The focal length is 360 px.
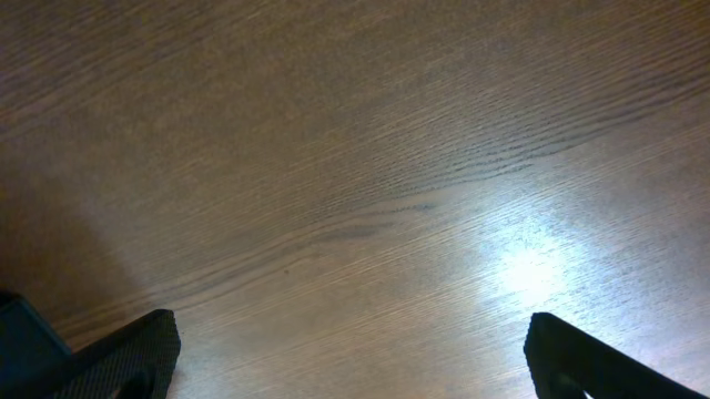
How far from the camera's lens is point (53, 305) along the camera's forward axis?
28.8cm

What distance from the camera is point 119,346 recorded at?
2.84 inches

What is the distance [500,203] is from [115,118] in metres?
0.282

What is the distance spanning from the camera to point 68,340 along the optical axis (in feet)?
0.984

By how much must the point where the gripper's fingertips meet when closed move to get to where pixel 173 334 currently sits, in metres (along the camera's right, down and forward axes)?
(-0.047, 0.001, -0.001)

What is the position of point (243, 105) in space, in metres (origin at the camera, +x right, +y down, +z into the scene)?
(-0.073, -0.063, 0.244)

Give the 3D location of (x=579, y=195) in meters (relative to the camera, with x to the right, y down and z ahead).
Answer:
(0.174, -0.002, 0.273)

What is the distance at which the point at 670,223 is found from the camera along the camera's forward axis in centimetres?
28.3

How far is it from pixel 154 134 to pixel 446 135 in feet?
0.668

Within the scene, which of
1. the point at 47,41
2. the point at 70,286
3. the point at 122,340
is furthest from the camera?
the point at 70,286

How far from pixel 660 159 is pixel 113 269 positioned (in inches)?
16.77

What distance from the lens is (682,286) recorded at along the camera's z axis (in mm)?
303

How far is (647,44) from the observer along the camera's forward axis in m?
0.240

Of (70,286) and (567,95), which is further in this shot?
(70,286)

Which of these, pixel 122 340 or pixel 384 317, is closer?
pixel 122 340

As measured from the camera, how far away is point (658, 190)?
0.898ft

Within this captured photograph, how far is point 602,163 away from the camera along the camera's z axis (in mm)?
265

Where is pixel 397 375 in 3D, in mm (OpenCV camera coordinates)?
(41, 160, 323)

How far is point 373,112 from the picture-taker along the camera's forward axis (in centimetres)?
24.8

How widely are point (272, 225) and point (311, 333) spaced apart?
0.337ft

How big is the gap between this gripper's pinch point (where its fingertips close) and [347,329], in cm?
22.4

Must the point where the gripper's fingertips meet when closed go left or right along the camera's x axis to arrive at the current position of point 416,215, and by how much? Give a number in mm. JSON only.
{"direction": "right", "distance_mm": 49}

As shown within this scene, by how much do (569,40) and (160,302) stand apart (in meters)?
0.359

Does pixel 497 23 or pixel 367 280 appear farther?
pixel 367 280

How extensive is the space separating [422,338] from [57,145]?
31.5 centimetres

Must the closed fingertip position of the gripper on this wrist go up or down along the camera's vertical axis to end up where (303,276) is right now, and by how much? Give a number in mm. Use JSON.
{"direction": "down", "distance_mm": 28}

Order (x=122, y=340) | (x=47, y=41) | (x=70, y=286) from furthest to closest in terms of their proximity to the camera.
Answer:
(x=70, y=286) → (x=47, y=41) → (x=122, y=340)
